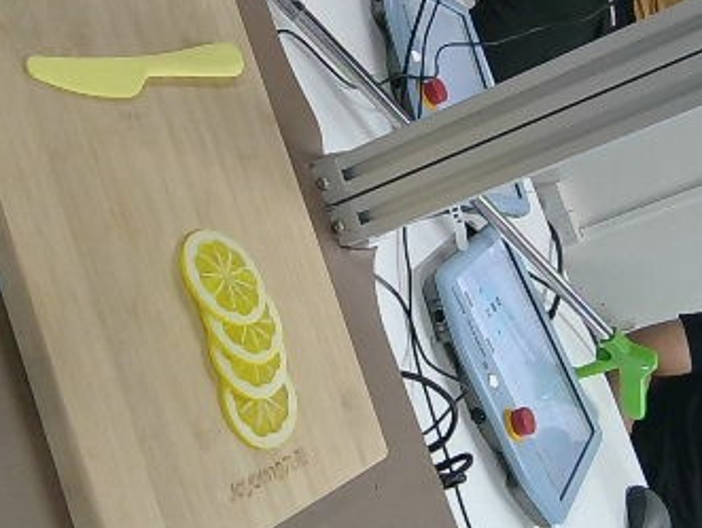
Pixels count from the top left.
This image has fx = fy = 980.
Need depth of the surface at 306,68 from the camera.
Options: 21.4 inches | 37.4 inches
37.4 inches
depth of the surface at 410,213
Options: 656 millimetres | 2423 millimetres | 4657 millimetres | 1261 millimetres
656 millimetres
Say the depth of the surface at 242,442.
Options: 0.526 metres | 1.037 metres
0.526 metres
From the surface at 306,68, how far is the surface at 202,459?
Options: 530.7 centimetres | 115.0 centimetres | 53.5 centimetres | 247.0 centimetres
53.5 centimetres
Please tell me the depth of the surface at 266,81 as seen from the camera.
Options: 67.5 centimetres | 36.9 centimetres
67.5 centimetres
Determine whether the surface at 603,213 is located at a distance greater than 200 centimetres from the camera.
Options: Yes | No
Yes
